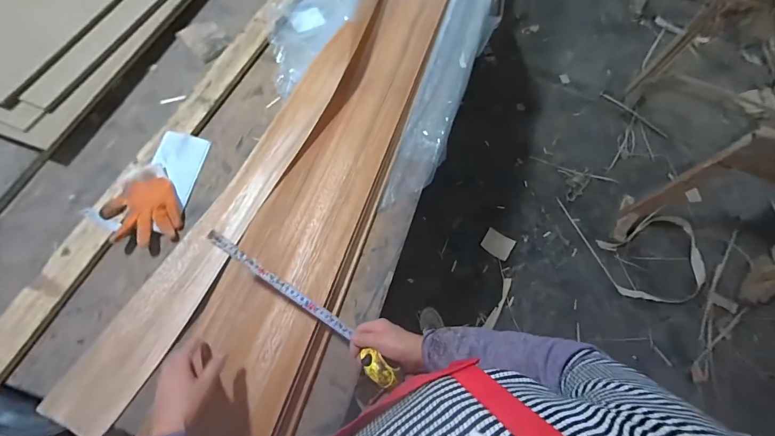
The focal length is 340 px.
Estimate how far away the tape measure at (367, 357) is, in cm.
56.1
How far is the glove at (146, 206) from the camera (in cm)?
69.8
